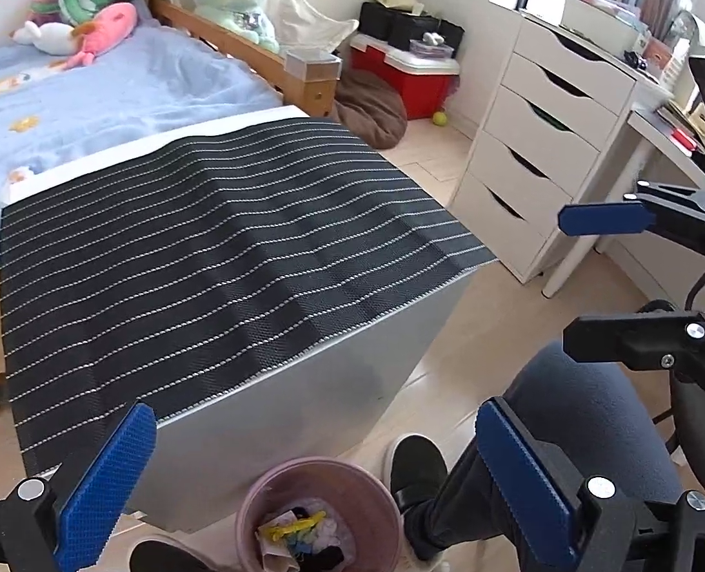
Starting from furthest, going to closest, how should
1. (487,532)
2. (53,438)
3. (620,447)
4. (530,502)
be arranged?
(487,532) → (620,447) → (53,438) → (530,502)

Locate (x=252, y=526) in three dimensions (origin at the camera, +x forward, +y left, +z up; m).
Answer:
(0.484, 0.137, -0.348)

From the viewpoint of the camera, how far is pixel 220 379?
23.8 cm

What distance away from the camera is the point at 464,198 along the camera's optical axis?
3.846 feet

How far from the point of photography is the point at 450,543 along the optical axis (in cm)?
46.0

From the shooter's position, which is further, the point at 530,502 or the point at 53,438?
the point at 53,438

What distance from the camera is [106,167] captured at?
0.358m

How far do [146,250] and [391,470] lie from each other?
0.573 metres

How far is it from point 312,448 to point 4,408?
661 millimetres

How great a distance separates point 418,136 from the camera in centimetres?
156.1

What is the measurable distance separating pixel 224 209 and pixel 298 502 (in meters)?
0.488

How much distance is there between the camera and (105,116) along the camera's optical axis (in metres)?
0.533

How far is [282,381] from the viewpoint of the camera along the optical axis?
0.880 ft

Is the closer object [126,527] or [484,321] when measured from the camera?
[126,527]

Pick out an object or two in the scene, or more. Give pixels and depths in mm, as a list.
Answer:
- pink trash bin (320, 535): 548 mm
- red cooler (409, 75): 1423 mm
- black striped mat (208, 259): 299 mm
- brown cushion (372, 107): 1418 mm

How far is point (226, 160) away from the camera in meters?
0.392

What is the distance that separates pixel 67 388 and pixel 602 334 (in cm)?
29.0

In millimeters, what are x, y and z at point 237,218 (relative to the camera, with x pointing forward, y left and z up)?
(334, 100, 60)
